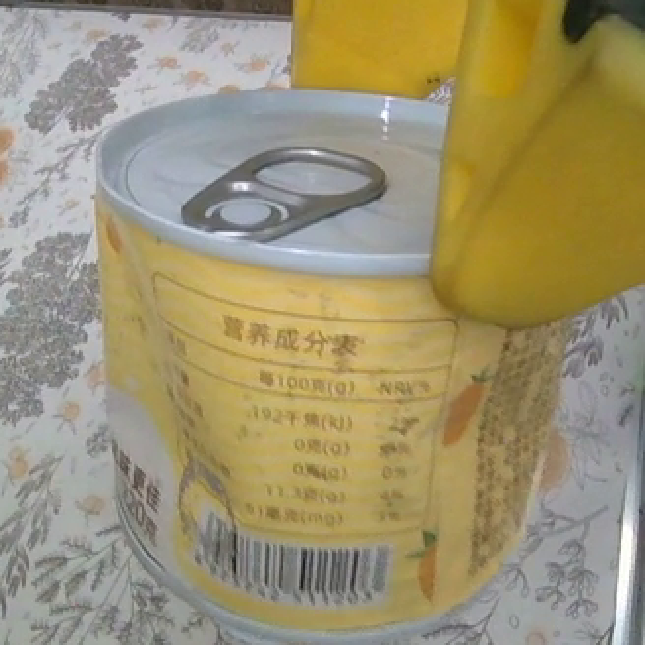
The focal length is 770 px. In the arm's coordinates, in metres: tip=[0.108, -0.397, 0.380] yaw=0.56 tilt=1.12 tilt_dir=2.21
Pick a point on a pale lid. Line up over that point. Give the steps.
Pale lid: pixel (172, 150)
Spot straight below the gripper: (342, 516)
Offset right in the image ≈ -0.023 m
Offset up in the image ≈ 0.055 m
Image right, in the arm's axes = (cos(yaw), sin(yaw)) = (cos(0.56), sin(0.56)) = (0.847, 0.531)
Image up, in the arm's axes = (-sin(yaw), cos(yaw)) = (-0.531, 0.847)
Move = offset right * image right + offset up * image up = -0.023 * (0.847, 0.531) + 0.055 * (-0.531, 0.847) = (-0.049, 0.034) m
New position = tip + move = (0.108, -0.397) + (-0.049, 0.034) = (0.059, -0.363) m
Distance to move = sqrt((-0.049)^2 + 0.034^2) = 0.060 m
Lined up to begin with (within 0.02 m)? 0.060 >= 0.02, so no
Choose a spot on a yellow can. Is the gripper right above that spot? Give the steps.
Yellow can: pixel (329, 439)
Spot straight below the gripper: (342, 516)
Offset right in the image ≈ 0.000 m
Offset up in the image ≈ 0.007 m
Image right, in the arm's axes = (cos(yaw), sin(yaw)) = (cos(0.56), sin(0.56)) = (0.847, 0.531)
Image up, in the arm's axes = (-sin(yaw), cos(yaw)) = (-0.531, 0.847)
Move = offset right * image right + offset up * image up = 0.000 * (0.847, 0.531) + 0.007 * (-0.531, 0.847) = (-0.004, 0.006) m
New position = tip + move = (0.108, -0.397) + (-0.004, 0.006) = (0.104, -0.391) m
Distance to move = sqrt((-0.004)^2 + 0.006^2) = 0.007 m
Lined up (within 0.02 m)? 0.007 < 0.02, so yes
